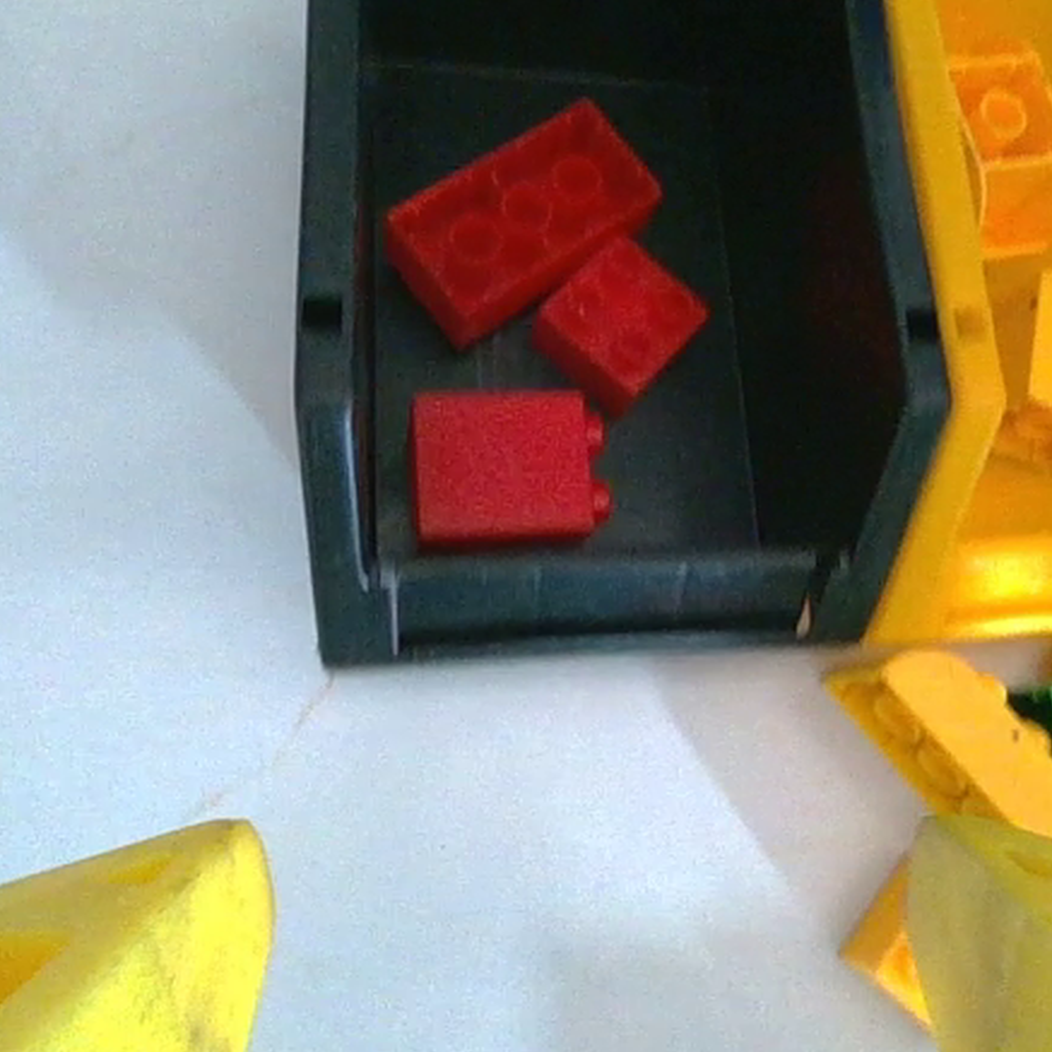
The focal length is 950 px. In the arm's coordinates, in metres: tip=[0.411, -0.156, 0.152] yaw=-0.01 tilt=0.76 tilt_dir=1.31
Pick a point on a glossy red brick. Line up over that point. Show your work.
Glossy red brick: at (482, 241)
Going straight down, the gripper lands at: (460, 828)
Error right in the image ≈ 0.000 m
Error up in the image ≈ 0.137 m
Image right, in the arm's axes = (cos(yaw), sin(yaw)) = (cos(-0.01), sin(-0.01)) = (1.000, -0.010)
Image up, in the arm's axes = (-sin(yaw), cos(yaw)) = (0.010, 1.000)
Move = error right × image right + error up × image up = 0.000 × (1.000, -0.010) + 0.137 × (0.010, 1.000) = (0.001, 0.137) m
Goal = tip + move = (0.411, -0.156) + (0.001, 0.137) = (0.412, -0.019) m
Length of the move = √(0.001² + 0.137²) = 0.137 m
Lined up before moving (within 0.02 m)? 0.137 ≥ 0.02, so no
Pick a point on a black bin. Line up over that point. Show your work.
Black bin: at (766, 470)
Going straight down, the gripper lands at: (460, 828)
Error right in the image ≈ 0.073 m
Error up in the image ≈ 0.085 m
Image right, in the arm's axes = (cos(yaw), sin(yaw)) = (cos(-0.01), sin(-0.01)) = (1.000, -0.010)
Image up, in the arm's axes = (-sin(yaw), cos(yaw)) = (0.010, 1.000)
Move = error right × image right + error up × image up = 0.073 × (1.000, -0.010) + 0.085 × (0.010, 1.000) = (0.074, 0.084) m
Goal = tip + move = (0.411, -0.156) + (0.074, 0.084) = (0.485, -0.072) m
Length of the move = √(0.074² + 0.084²) = 0.112 m
Lined up before moving (within 0.02 m)? 0.112 ≥ 0.02, so no
